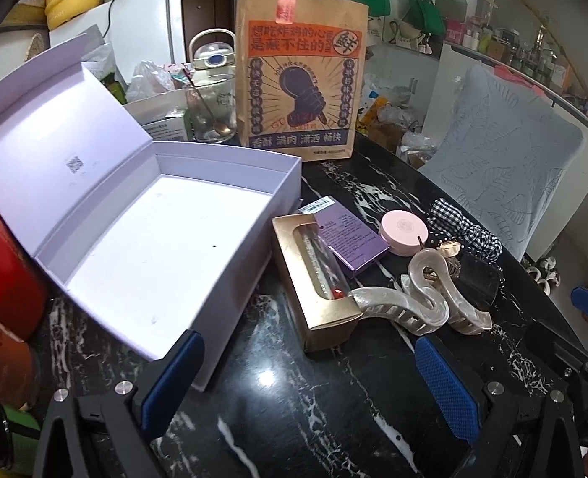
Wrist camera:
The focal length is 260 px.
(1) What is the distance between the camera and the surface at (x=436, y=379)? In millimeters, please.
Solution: about 80 millimeters
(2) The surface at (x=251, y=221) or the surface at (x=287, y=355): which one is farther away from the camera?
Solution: the surface at (x=251, y=221)
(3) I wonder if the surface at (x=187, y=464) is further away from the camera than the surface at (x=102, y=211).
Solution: no
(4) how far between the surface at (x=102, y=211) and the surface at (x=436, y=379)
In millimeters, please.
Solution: about 353 millimeters
